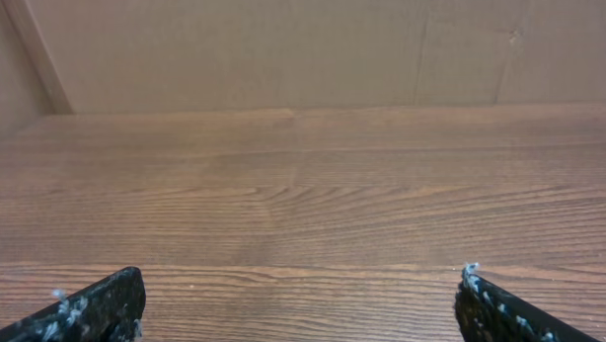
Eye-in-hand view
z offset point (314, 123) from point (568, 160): 136 millimetres
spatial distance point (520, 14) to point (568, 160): 256 millimetres
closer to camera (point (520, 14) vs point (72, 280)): Point (72, 280)
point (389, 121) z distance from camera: 546 millimetres
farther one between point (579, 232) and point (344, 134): Point (344, 134)
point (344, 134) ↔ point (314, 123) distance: 68 millimetres
